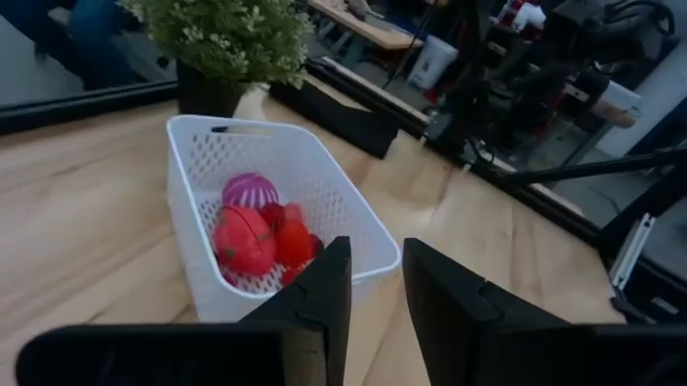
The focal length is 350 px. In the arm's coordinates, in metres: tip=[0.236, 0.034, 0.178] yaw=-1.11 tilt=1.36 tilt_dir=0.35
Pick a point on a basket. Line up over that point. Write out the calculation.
Basket: at (335, 204)
Spot straight below the gripper: below the image
Offset right in the image ≈ 0.032 m
Offset up in the image ≈ 0.200 m
Image right, in the arm's axes = (cos(yaw), sin(yaw)) = (cos(-1.11), sin(-1.11)) = (0.445, -0.896)
Image up, in the arm's axes = (-sin(yaw), cos(yaw)) = (0.896, 0.445)
Move = offset right × image right + offset up × image up = 0.032 × (0.445, -0.896) + 0.200 × (0.896, 0.445) = (0.193, 0.060) m
Goal = tip + move = (0.236, 0.034) + (0.193, 0.060) = (0.429, 0.094) m
Length of the move = √(0.193² + 0.060²) = 0.202 m
Lined up already (within 0.02 m)? 0.202 ≥ 0.02, so no
